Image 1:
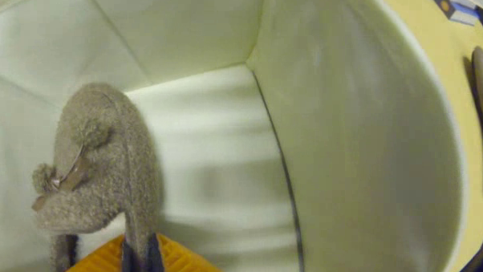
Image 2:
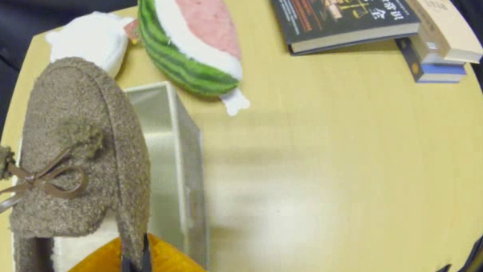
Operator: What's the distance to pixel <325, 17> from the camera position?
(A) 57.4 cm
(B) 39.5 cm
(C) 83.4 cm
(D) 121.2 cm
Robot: (B)
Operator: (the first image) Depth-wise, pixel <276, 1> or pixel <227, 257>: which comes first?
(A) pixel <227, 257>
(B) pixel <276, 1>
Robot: (B)
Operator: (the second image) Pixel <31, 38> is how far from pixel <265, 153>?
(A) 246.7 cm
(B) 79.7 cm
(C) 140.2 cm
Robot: (B)
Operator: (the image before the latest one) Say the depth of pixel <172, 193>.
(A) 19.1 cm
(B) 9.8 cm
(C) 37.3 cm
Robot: (A)
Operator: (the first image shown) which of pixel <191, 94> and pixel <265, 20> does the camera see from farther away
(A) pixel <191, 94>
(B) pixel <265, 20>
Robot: (A)
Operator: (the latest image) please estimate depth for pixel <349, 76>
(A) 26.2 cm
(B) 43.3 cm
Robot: (B)
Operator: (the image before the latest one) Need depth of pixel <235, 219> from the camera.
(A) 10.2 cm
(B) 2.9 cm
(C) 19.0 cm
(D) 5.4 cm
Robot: (C)
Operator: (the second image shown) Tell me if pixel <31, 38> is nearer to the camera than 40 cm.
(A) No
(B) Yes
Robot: (A)
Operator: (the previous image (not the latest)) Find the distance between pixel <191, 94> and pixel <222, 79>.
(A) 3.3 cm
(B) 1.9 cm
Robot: (A)
